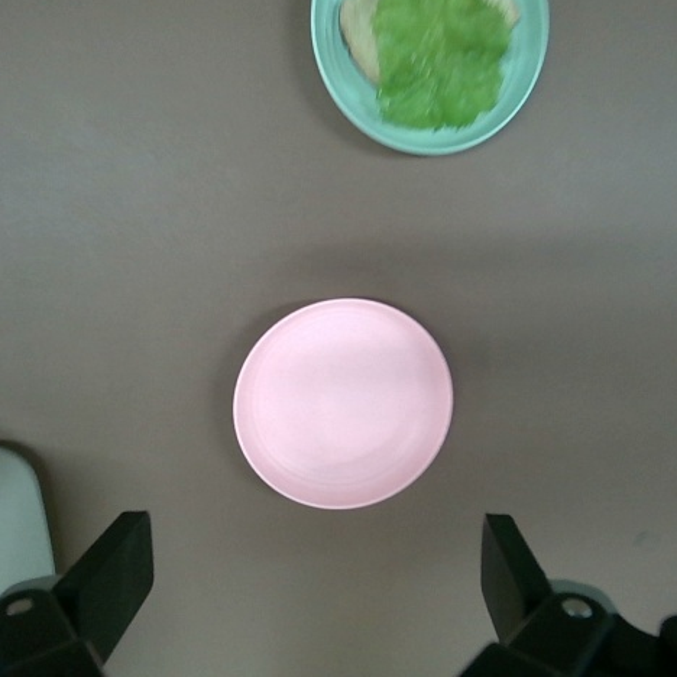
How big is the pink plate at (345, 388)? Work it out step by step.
Real size ≈ 20.1 cm
Opposite edges: (235, 404), (452, 404)
Size in pixels = 452 − 235 = 217 px
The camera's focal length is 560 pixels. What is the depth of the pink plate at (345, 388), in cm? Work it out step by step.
Distance = focal length × real size / size in pixels = 560 × 20.1 / 217 = 51.9 cm
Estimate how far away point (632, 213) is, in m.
0.54
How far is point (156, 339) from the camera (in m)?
0.50
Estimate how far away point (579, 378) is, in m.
0.56
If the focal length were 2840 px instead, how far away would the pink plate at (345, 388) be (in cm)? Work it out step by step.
Distance = focal length × real size / size in pixels = 2840 × 20.1 / 217 = 263.1 cm
